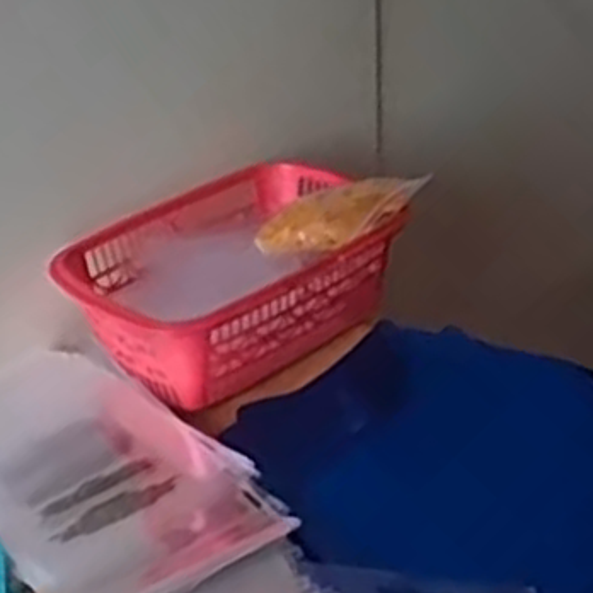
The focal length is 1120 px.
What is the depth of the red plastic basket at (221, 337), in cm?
73.2
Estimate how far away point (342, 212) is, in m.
0.713
